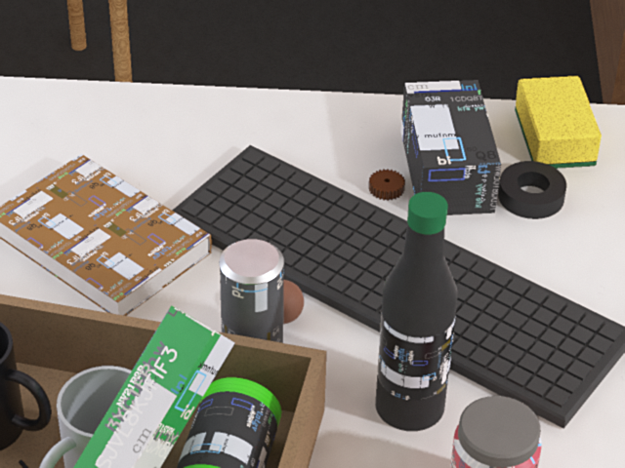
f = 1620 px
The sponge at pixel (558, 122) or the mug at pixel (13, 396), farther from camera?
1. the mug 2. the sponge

2. the sponge

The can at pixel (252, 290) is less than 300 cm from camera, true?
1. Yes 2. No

1. Yes

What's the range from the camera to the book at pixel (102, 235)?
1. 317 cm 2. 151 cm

2. 151 cm

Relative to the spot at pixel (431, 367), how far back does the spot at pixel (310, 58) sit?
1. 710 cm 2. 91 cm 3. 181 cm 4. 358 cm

3. 181 cm

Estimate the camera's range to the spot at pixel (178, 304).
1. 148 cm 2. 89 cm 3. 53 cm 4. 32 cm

1. 148 cm

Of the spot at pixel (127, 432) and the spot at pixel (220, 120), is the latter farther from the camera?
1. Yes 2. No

1. Yes

